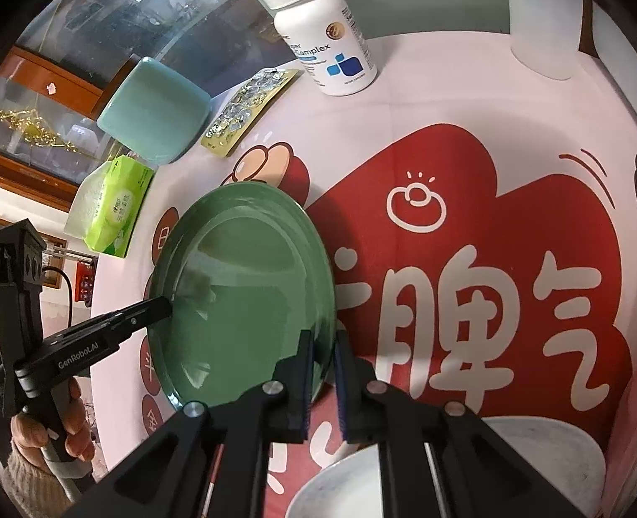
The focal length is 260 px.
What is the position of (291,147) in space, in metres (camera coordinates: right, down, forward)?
(-0.021, -0.087, 0.185)

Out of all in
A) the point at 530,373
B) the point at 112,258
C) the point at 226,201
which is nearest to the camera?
the point at 530,373

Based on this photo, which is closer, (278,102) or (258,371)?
(258,371)

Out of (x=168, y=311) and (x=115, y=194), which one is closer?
(x=168, y=311)

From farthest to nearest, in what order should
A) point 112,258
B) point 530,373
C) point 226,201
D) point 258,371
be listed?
point 112,258 > point 226,201 > point 258,371 > point 530,373

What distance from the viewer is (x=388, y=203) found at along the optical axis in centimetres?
14.0

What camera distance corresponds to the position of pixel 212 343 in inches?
6.55

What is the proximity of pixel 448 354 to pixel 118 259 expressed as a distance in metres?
0.423

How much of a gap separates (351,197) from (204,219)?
11.7 centimetres

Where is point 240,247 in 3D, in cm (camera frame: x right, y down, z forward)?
(-5.3, -0.8, 16.9)

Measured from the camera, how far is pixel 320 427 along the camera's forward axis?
0.125 metres

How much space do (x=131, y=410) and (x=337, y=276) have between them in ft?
1.072

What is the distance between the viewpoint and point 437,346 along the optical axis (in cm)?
11.1

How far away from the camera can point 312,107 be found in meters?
0.187

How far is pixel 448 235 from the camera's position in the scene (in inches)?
4.78

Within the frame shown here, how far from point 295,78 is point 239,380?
269 millimetres

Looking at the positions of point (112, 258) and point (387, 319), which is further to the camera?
point (112, 258)

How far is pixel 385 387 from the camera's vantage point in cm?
7.6

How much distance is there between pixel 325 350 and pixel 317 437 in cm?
6.2

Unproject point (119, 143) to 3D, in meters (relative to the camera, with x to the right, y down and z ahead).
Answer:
(-0.330, -0.197, 0.296)

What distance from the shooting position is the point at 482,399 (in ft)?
0.306

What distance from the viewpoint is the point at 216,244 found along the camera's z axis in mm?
182

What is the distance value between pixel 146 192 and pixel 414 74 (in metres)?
0.355
